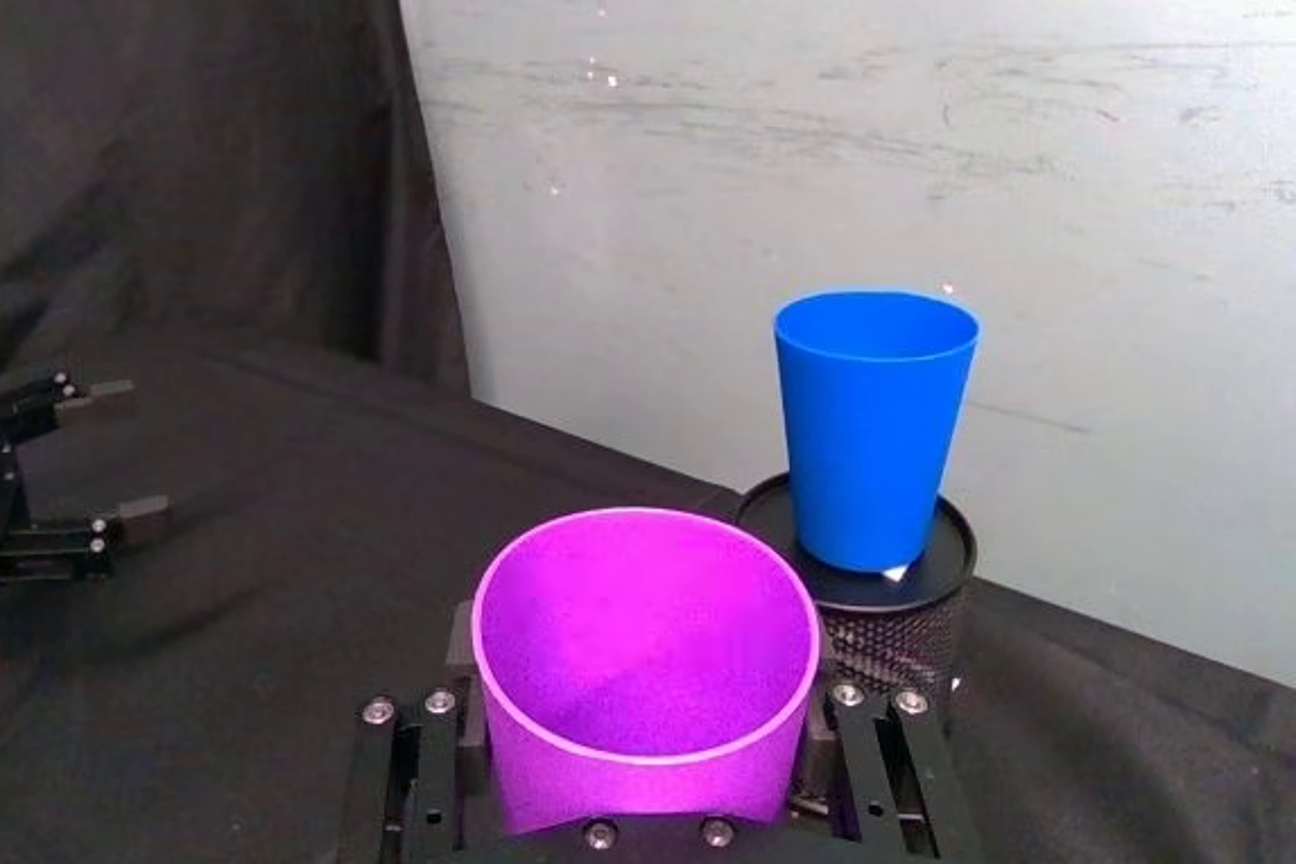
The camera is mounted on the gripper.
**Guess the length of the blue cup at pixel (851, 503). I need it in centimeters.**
9.6

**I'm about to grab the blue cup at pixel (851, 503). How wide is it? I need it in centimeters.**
5.1

